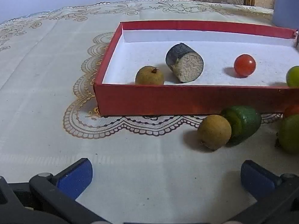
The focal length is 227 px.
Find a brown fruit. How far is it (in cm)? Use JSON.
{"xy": [149, 75], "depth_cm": 20.5}
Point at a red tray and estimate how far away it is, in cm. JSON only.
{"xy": [221, 99], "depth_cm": 18.5}
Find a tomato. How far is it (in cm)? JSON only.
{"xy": [244, 64], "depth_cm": 24.8}
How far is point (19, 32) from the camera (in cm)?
42.4
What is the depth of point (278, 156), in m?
0.160
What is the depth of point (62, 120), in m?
0.189
